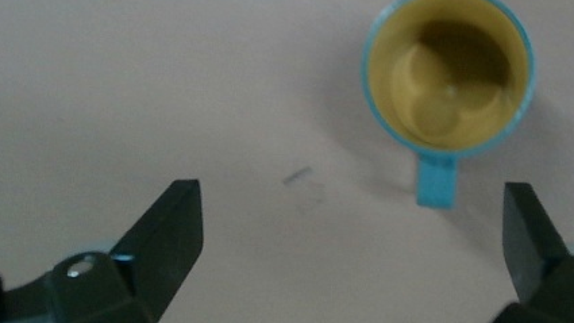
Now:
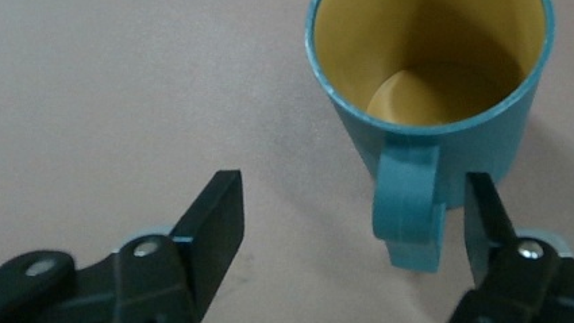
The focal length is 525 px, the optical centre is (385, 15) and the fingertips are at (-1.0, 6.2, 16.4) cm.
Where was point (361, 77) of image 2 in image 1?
[389, 61]
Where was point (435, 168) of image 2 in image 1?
[456, 169]
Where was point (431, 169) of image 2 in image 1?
[453, 170]
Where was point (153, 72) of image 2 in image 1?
[208, 44]
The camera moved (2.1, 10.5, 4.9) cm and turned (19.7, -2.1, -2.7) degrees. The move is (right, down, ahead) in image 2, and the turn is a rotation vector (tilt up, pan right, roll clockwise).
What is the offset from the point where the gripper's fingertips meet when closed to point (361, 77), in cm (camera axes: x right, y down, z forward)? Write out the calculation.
Match in image 1: (389, 61)
Lens distortion: small
Corrected for the turn = (389, 61) rotated by (-19.7, 2.1, 2.7) degrees = (403, 257)
Disparity in y = 257 - 77 = 180 px
Pixels from centre = 257 - 15 = 242 px
Depth = (focal length · move down - pixels from centre · move ahead) / disparity = (525 · 10.5 - 242 · 4.9) / 180 = (5512.5 - 1185.8) / 180 = 4326.7 / 180 = 24.0 cm
Right of the camera = (x - centre x) · depth / focal length = (361 - 385) · 24.0 / 525 = -1.1 cm
Down from the camera = (y - centre y) · depth / focal length = (77 - 15) · 24.0 / 525 = 2.8 cm
Offset = (right, down, depth) - fingertips = (-1.1, 2.8, 24.0) - (-1.0, 6.2, 16.4) = (-0.1, -3.4, 7.6) cm
Between the fingers? no
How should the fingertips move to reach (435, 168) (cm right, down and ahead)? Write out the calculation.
Match in image 1: (456, 169)
Lens distortion: small
Corrected for the turn = (456, 169) rotated by (-19.7, 2.1, 2.7) degrees = (478, 404)
Disparity in y = 404 - 168 = 236 px
Pixels from centre = 404 - 15 = 389 px
Depth = (focal length · move down - pixels from centre · move ahead) / disparity = (525 · 10.5 - 389 · 4.9) / 236 = (5512.5 - 1906.1) / 236 = 3606.4 / 236 = 15.3 cm
Right of the camera = (x - centre x) · depth / focal length = (435 - 385) · 15.3 / 525 = 1.5 cm
Down from the camera = (y - centre y) · depth / focal length = (168 - 15) · 15.3 / 525 = 4.5 cm
Offset = (right, down, depth) - fingertips = (1.5, 4.5, 15.3) - (-1.0, 6.2, 16.4) = (2.5, -1.7, -1.1) cm
Between the fingers? maybe
